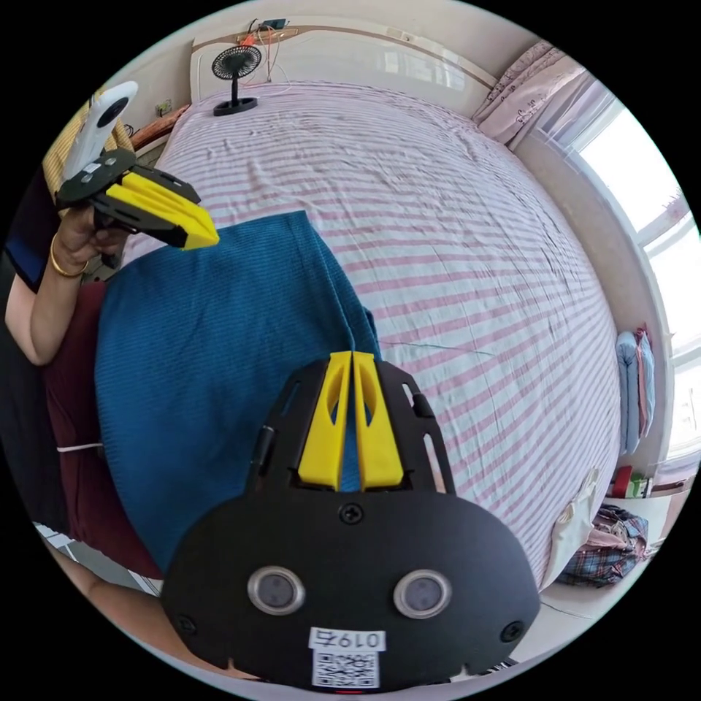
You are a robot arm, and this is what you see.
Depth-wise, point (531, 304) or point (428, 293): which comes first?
point (428, 293)
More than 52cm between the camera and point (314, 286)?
no
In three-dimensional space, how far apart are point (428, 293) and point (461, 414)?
about 19.1cm
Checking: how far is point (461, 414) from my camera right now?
about 26.8cm
